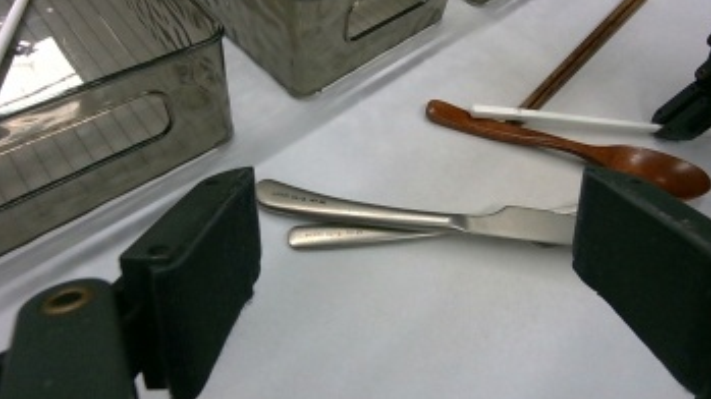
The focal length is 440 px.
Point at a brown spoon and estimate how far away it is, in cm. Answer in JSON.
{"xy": [675, 176], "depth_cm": 27.3}
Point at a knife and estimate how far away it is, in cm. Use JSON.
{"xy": [516, 222], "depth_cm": 23.8}
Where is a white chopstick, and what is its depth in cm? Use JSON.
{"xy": [479, 110], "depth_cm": 29.4}
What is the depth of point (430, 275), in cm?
22.9
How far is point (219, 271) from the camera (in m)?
0.079
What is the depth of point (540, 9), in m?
0.386
